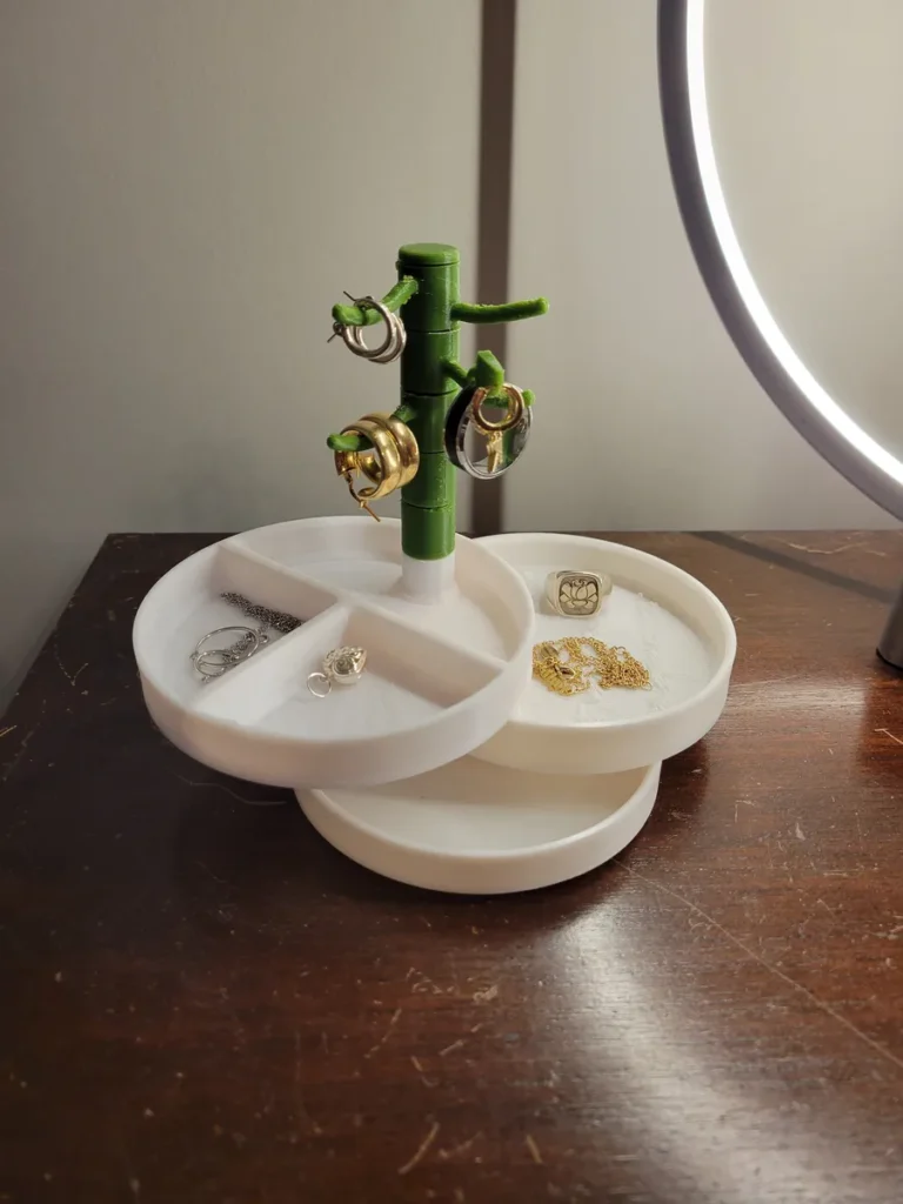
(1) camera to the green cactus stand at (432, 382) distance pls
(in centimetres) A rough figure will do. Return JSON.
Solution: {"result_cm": 43}
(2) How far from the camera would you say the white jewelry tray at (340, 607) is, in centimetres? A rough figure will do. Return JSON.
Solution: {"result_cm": 44}
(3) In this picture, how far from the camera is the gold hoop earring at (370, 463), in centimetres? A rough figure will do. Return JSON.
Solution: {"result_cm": 41}
